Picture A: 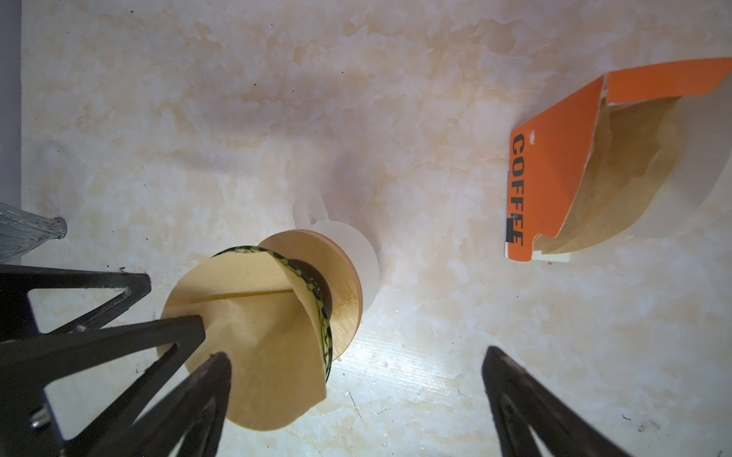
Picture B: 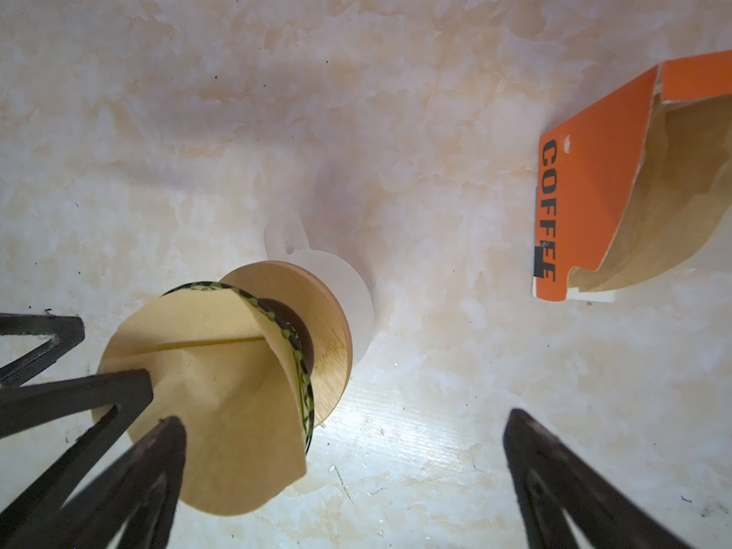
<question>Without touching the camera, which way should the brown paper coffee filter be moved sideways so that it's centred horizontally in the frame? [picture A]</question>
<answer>right</answer>
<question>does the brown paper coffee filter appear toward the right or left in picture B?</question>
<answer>left</answer>
